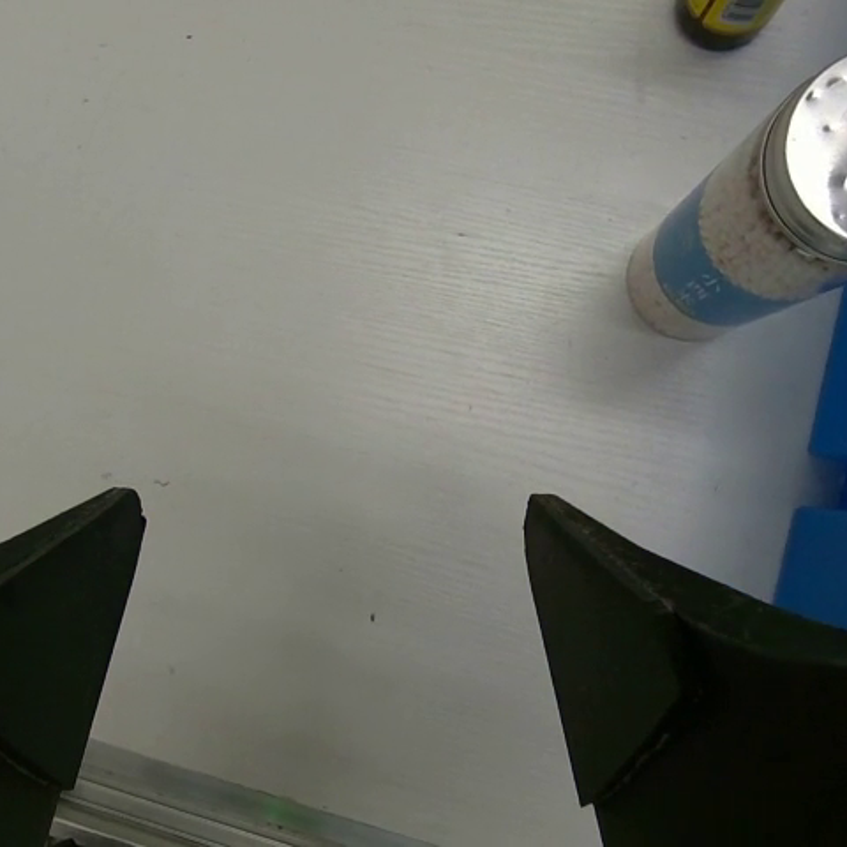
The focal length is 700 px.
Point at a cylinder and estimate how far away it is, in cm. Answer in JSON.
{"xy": [819, 202], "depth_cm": 18.7}
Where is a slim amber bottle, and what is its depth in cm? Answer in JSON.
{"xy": [717, 34], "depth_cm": 32.3}
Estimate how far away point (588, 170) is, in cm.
33.8
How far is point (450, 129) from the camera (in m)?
0.347
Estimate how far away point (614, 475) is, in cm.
33.2
